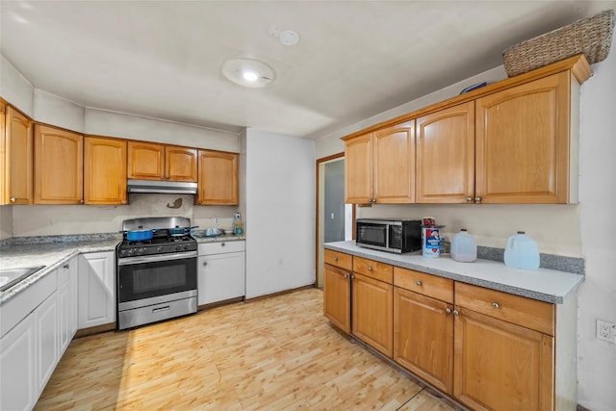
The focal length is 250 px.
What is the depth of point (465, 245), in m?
1.926
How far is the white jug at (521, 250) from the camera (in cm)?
170.7
